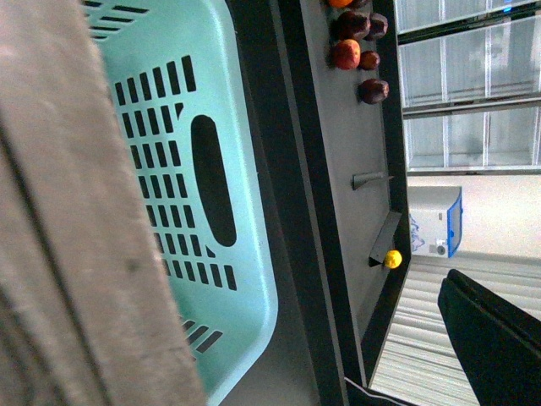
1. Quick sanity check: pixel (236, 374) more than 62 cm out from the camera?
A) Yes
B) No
B) No
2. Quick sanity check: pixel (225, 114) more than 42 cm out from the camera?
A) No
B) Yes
A) No
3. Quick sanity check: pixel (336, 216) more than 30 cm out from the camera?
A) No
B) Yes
B) Yes
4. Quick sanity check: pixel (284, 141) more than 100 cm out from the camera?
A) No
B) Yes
A) No
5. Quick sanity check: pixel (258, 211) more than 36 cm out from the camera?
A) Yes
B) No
B) No
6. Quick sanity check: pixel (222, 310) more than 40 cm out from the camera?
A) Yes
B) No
B) No
